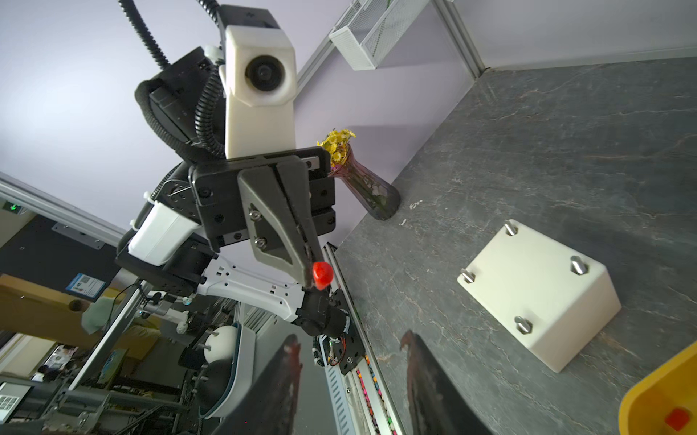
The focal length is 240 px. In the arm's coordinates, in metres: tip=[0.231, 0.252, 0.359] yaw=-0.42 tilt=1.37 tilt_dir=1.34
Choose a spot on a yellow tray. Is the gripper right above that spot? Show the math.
Yellow tray: pixel (640, 417)
Going straight down, the gripper lands: below the image
Offset right in the image ≈ 0.068 m
Offset up in the image ≈ 0.010 m
Image right, in the arm's axes = (cos(yaw), sin(yaw)) = (cos(-0.42), sin(-0.42)) = (0.913, -0.408)
Image up, in the arm's axes = (-sin(yaw), cos(yaw)) = (0.408, 0.913)
Move = offset right · image right + offset up · image up = 0.068 · (0.913, -0.408) + 0.010 · (0.408, 0.913) = (0.066, -0.019) m
Target = tip + move = (0.231, 0.252) + (0.066, -0.019) = (0.297, 0.233) m
Length of the move = √(0.066² + (-0.019)²) = 0.069 m
Lined up (within 0.02 m)? 0.069 ≥ 0.02, so no
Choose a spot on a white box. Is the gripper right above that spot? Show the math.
White box: pixel (526, 283)
Going straight down, the gripper lands: below the image
Offset right in the image ≈ 0.046 m
Offset up in the image ≈ 0.120 m
Image right, in the arm's axes = (cos(yaw), sin(yaw)) = (cos(-0.42), sin(-0.42)) = (0.913, -0.408)
Image up, in the arm's axes = (-sin(yaw), cos(yaw)) = (0.408, 0.913)
Move = offset right · image right + offset up · image up = 0.046 · (0.913, -0.408) + 0.120 · (0.408, 0.913) = (0.091, 0.091) m
Target = tip + move = (0.231, 0.252) + (0.091, 0.091) = (0.322, 0.343) m
Length of the move = √(0.091² + 0.091²) = 0.129 m
Lined up (within 0.02 m)? 0.129 ≥ 0.02, so no
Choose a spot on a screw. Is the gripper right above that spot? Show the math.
Screw: pixel (468, 275)
Going straight down, the gripper lands: below the image
Offset right in the image ≈ -0.008 m
Offset up in the image ≈ 0.150 m
Image right, in the arm's axes = (cos(yaw), sin(yaw)) = (cos(-0.42), sin(-0.42)) = (0.913, -0.408)
Image up, in the arm's axes = (-sin(yaw), cos(yaw)) = (0.408, 0.913)
Move = offset right · image right + offset up · image up = -0.008 · (0.913, -0.408) + 0.150 · (0.408, 0.913) = (0.054, 0.140) m
Target = tip + move = (0.231, 0.252) + (0.054, 0.140) = (0.285, 0.392) m
Length of the move = √(0.054² + 0.140²) = 0.150 m
Lined up (within 0.02 m)? 0.150 ≥ 0.02, so no
